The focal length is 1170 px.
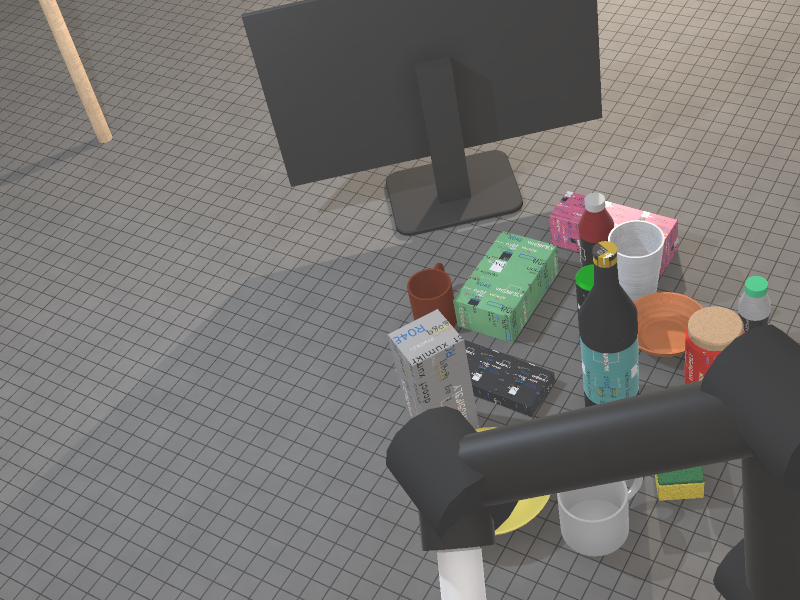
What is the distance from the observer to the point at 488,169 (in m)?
2.045

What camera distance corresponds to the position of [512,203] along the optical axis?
77.66 inches

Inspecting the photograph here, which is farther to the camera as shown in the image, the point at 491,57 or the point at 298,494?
the point at 491,57

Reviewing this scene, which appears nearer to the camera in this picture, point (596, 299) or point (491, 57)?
point (596, 299)

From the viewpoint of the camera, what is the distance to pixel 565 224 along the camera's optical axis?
1.851m

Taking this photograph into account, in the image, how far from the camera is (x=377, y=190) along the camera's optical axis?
2069 mm

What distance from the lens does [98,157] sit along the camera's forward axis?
7.460ft

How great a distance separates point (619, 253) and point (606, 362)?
0.229m

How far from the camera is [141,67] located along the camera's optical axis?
247.9 centimetres

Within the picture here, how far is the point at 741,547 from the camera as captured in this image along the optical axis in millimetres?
1211

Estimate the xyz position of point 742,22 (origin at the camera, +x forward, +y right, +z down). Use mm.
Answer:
(2250, 659, -534)

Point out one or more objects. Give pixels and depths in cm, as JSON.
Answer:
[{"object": "box", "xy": [507, 379], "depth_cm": 168.5}]

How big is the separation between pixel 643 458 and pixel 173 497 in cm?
84.9

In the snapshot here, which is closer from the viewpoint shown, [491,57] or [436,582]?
[436,582]

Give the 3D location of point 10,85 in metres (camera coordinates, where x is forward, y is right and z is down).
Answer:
(2.512, -0.836, -0.461)

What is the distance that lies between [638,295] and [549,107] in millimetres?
371

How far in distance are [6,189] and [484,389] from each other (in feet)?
3.607

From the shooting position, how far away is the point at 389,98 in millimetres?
1869
